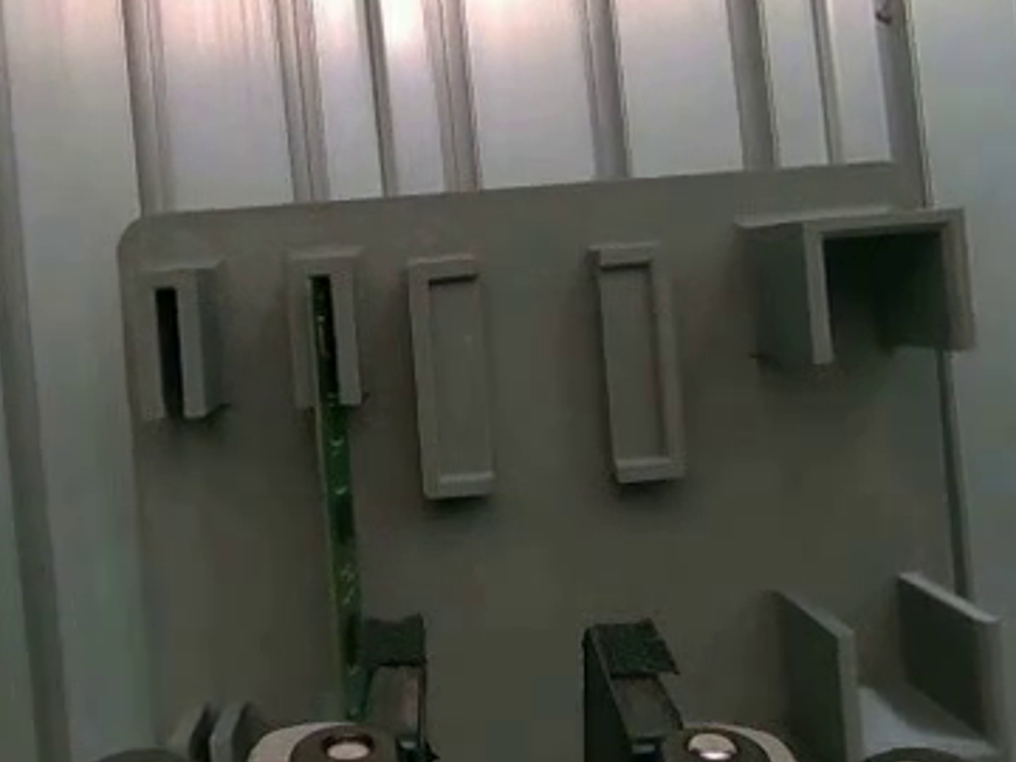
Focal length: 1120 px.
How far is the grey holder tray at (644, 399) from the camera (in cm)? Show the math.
Physical size ≈ 20.6 cm
Edge pixels: (146, 571), (948, 512)
Size in pixels = √((948 − 146)² + (571 − 512)²) = 804 px
Distance = focal length × physical size ÷ size in pixels = 1120 × 20.6 ÷ 804 = 28.7 cm
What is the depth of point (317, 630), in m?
0.281
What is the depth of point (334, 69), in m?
0.293
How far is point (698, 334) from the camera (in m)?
0.287
